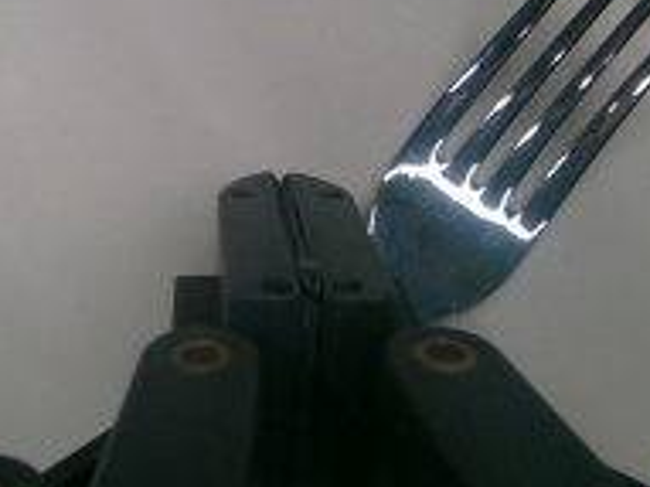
Prompt: Determine whether the surface at [212, 253] is located at a distance greater than 20 centimeters from the camera. Answer in JSON.
Response: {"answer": false}

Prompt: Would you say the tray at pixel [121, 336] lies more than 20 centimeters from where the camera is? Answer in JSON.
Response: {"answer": null}

Prompt: Point to the fork, then give the depth in cm. Answer in JSON.
Response: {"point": [454, 226], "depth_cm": 11.9}

